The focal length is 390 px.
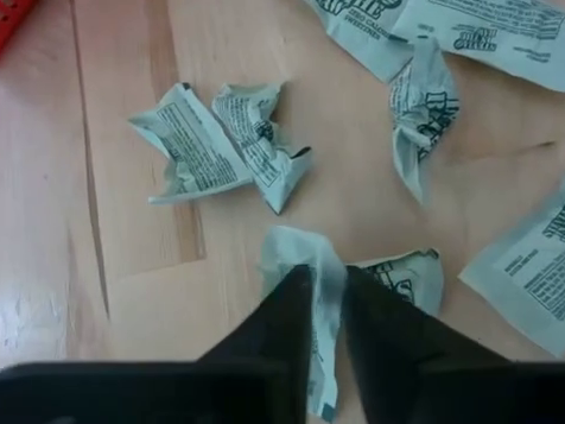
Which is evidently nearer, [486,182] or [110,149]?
[486,182]

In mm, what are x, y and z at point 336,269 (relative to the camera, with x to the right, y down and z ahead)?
(16, 16, 111)

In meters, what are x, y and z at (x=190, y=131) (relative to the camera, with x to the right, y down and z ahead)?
(-0.034, -0.030, 0.143)

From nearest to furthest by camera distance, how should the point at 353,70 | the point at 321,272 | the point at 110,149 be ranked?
the point at 321,272 < the point at 353,70 < the point at 110,149

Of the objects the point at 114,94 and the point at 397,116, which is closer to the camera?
the point at 397,116

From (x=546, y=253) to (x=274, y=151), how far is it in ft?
0.289

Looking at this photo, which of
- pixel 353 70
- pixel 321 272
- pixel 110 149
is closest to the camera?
pixel 321 272

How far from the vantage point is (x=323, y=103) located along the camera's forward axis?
0.135 meters

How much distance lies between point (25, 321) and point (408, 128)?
16.2 cm

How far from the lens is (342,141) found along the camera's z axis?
132mm

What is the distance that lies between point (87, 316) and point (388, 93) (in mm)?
139

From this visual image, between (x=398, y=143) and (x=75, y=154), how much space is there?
128mm

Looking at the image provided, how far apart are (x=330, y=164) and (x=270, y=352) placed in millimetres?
84

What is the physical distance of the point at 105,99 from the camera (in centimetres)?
15.9

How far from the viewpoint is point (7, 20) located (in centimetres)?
16.7

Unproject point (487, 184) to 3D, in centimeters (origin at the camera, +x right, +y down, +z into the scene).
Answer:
(6.4, -0.9, 11.9)

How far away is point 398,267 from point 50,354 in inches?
5.35

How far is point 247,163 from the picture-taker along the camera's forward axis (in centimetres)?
13.2

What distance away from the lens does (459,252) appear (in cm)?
11.8

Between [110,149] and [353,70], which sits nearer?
[353,70]

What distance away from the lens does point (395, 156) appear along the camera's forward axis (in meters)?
0.115

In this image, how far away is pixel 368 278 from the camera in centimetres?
9.6

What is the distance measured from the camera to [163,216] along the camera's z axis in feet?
0.477
